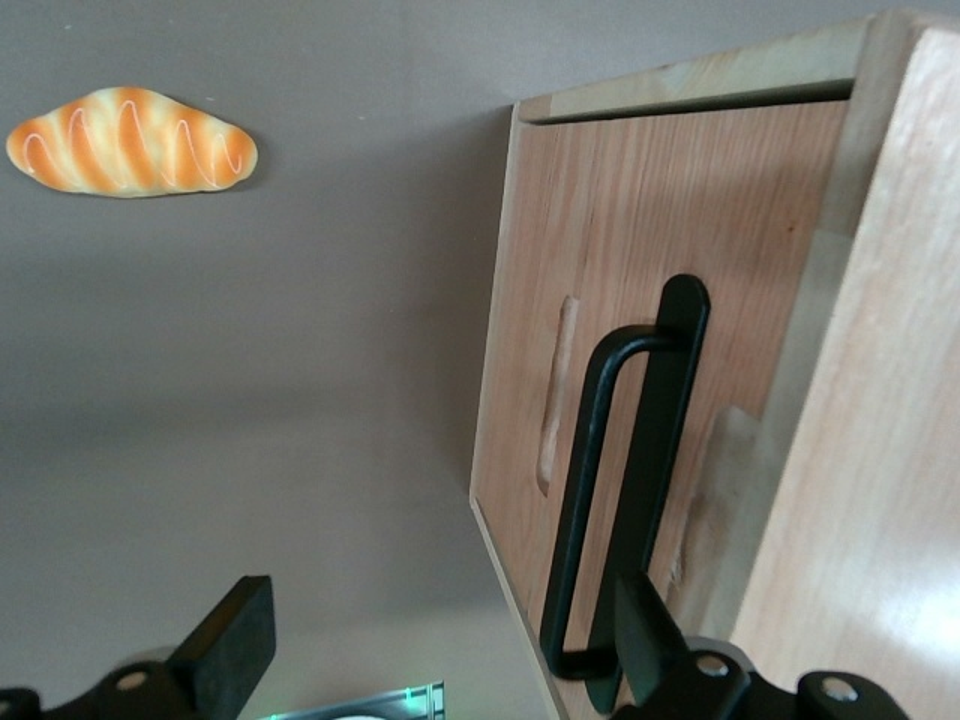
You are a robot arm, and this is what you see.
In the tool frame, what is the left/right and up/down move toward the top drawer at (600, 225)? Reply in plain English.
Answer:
Move the gripper 7.1 cm right and 10.1 cm up.
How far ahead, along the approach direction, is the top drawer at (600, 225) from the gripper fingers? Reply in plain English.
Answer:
About 14.4 cm.
